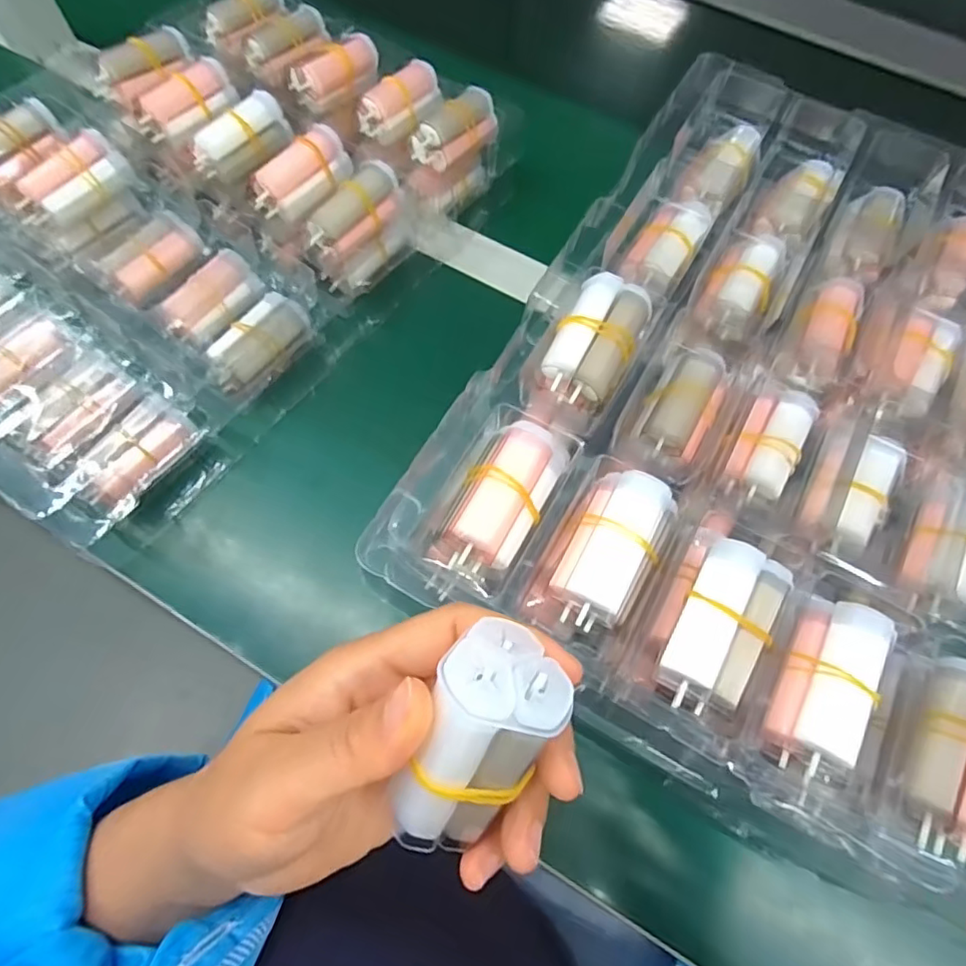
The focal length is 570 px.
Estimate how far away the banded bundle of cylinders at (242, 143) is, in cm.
37.5
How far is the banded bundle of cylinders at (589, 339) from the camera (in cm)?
28.5
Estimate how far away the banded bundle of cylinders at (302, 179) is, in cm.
36.8
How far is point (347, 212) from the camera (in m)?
0.352
